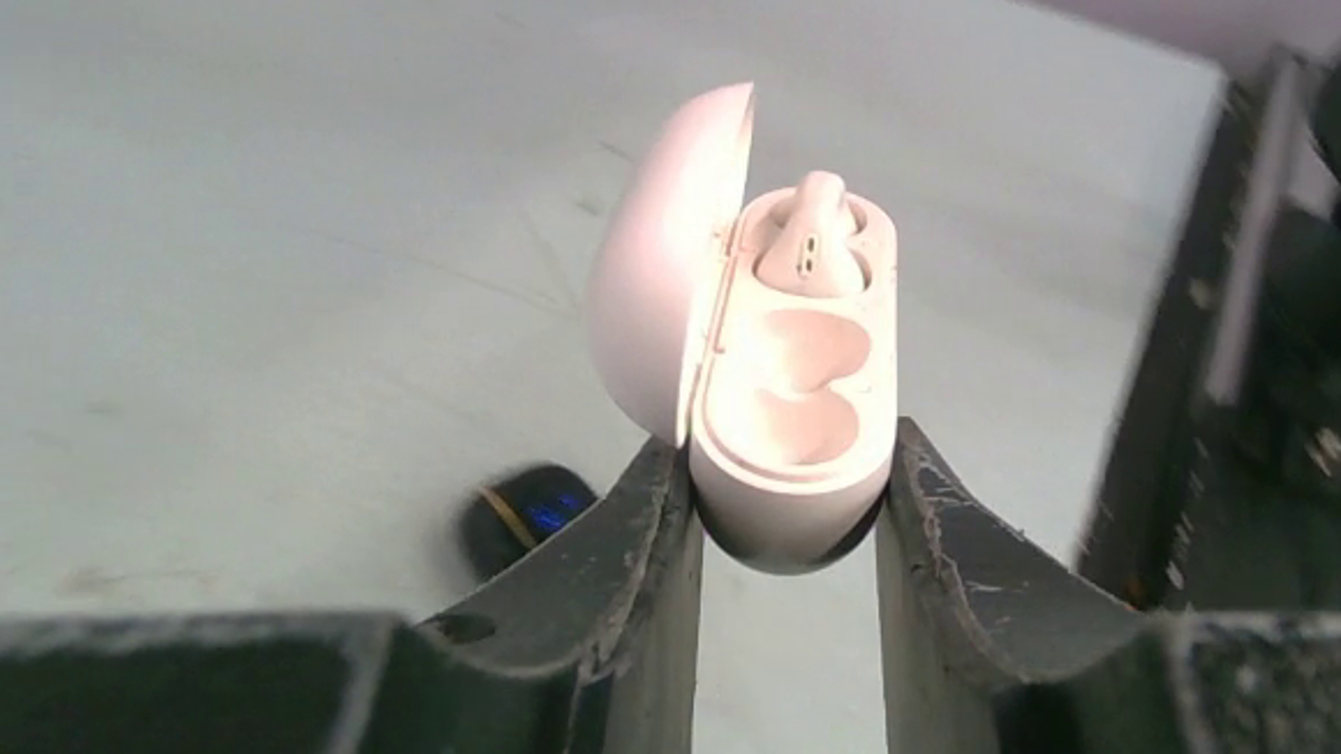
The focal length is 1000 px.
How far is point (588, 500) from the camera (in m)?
0.319
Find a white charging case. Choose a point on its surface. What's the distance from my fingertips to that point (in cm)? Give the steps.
Where the fingertips would meet: pixel (799, 435), depth ≈ 14.9 cm
White charging case: pixel (750, 371), depth ≈ 12.2 cm
Ahead = object depth - fingertip depth = 12.2 - 14.9 = -2.7 cm
Right of the fingertips ≈ -0.6 cm
Down from the fingertips ≈ -1.1 cm
Distance = √(ahead² + right² + down²) = √((-2.7)² + (-0.6)² + (-1.1)²) = 3.0 cm
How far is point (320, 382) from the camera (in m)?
0.360
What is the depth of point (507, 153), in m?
0.476
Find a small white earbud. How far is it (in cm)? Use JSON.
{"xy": [805, 267], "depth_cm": 13.4}
